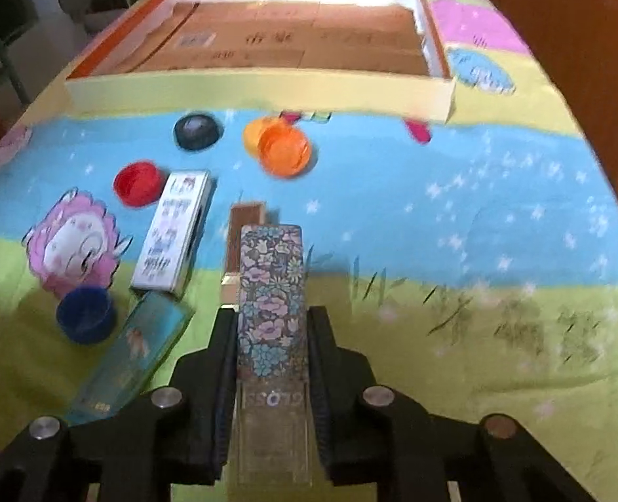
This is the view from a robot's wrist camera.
[INFO] camera depth of the surface at (192, 239) (cm): 20.5
[INFO] camera depth of the surface at (432, 391) (cm): 16.0
[INFO] camera depth of the surface at (547, 225) (cm): 20.7
[INFO] camera depth of the surface at (474, 270) (cm): 19.3
[INFO] camera depth of the surface at (560, 376) (cm): 15.7
[INFO] camera depth of the surface at (328, 407) (cm): 7.7
[INFO] viewer distance to the surface at (538, 375) (cm): 15.9
